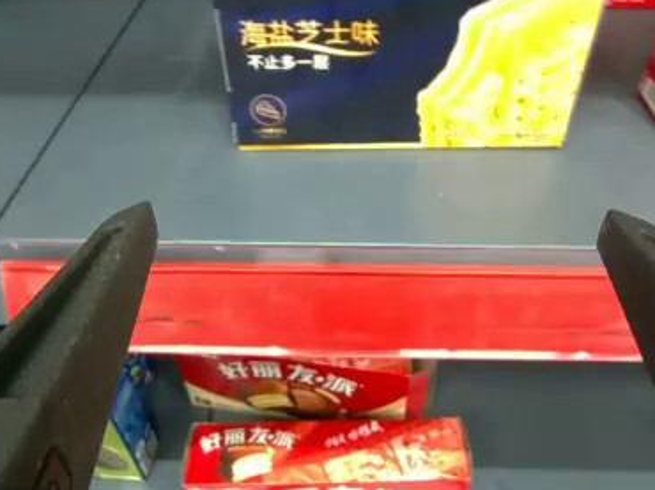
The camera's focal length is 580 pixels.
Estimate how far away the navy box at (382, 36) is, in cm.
25.1
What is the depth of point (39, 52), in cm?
36.9
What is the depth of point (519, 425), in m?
0.557
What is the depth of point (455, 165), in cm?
27.8
